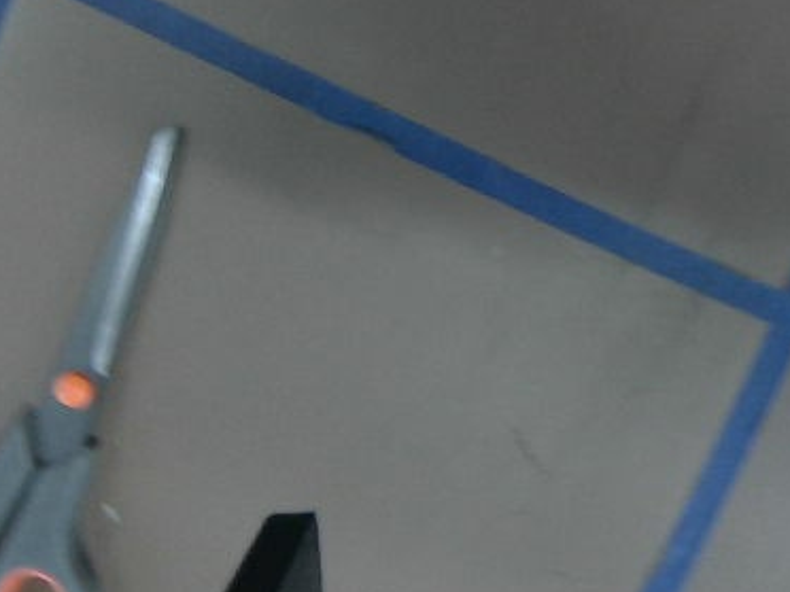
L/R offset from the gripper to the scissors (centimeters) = 17 to the left
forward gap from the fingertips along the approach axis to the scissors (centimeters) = 12
